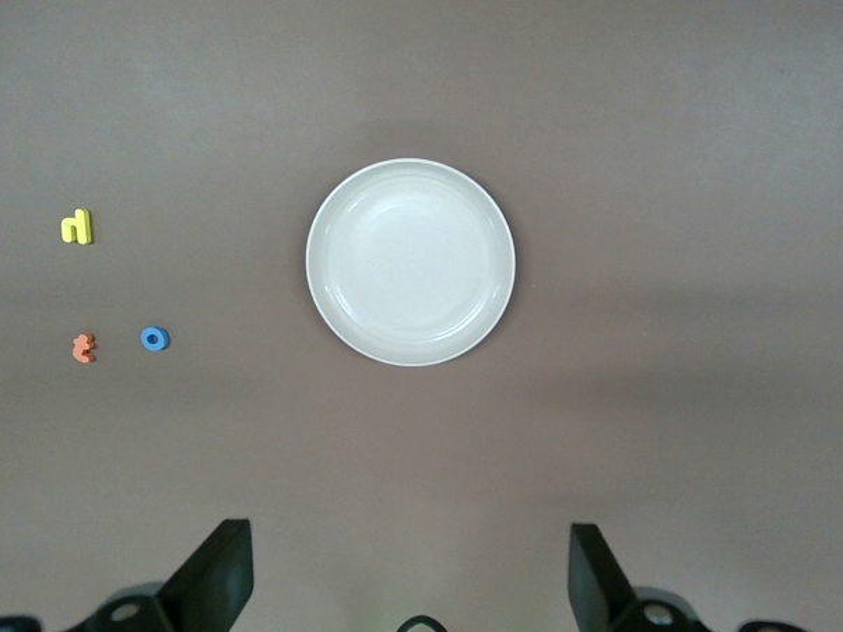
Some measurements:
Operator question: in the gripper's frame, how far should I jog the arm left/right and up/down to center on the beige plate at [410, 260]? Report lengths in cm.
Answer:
2.6 cm to the left, then 9.2 cm up
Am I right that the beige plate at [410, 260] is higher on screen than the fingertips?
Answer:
Yes
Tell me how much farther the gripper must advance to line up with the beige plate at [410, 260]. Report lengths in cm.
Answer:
Approximately 38.4 cm
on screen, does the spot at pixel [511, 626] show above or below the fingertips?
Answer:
Below
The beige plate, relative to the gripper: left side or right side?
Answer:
Left
